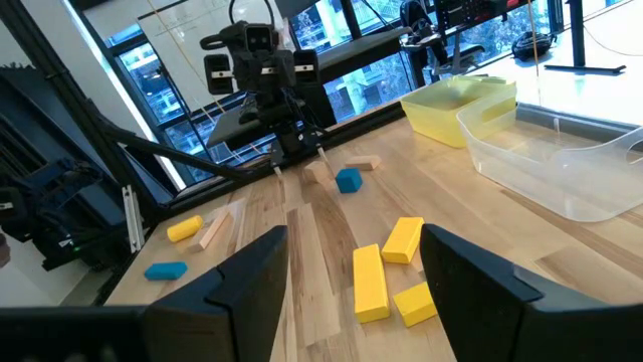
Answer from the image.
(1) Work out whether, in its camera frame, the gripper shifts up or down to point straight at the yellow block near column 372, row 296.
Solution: down
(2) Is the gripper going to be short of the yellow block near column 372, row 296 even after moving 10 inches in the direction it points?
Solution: no
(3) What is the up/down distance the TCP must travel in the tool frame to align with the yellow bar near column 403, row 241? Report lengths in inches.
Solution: 5.0 inches down
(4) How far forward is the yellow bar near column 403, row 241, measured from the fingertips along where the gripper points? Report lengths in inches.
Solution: approximately 8.2 inches
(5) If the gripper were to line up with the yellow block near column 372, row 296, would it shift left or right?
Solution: right
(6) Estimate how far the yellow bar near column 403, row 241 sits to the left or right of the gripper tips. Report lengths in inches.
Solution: 2.8 inches to the right
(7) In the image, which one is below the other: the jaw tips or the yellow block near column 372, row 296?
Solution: the yellow block near column 372, row 296
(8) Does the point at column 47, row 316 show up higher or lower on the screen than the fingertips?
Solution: lower
